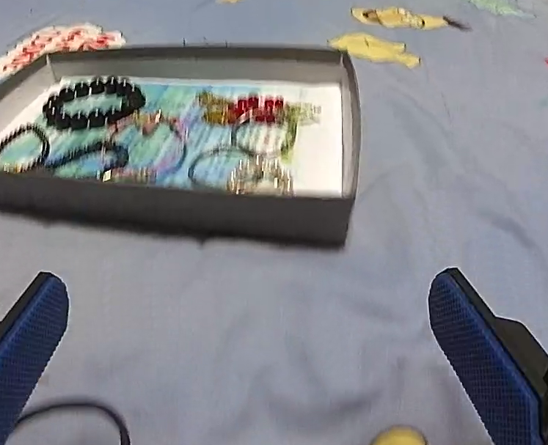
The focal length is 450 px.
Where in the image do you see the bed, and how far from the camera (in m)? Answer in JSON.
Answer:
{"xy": [433, 201], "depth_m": 0.263}

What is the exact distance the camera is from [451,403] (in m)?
0.16

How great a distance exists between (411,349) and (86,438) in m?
0.14

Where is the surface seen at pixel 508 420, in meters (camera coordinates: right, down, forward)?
(0.044, 0.039, 0.071)

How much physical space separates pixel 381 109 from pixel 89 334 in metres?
0.27

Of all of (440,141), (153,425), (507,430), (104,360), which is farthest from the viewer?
(440,141)

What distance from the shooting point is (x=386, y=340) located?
0.600 ft

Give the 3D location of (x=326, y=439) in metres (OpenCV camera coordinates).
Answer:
(0.020, 0.083, 0.157)

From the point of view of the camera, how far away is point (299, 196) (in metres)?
0.22

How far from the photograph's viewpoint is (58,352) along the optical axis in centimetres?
18.2

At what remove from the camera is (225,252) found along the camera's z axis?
0.765 feet

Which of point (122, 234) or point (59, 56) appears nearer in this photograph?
point (122, 234)

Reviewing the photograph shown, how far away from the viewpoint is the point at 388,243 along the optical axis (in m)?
0.24

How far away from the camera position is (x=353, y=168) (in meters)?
0.24

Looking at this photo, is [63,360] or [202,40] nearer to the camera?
[63,360]

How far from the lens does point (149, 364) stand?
0.591 feet

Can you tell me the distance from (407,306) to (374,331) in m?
0.02

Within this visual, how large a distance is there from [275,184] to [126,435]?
6.77 inches
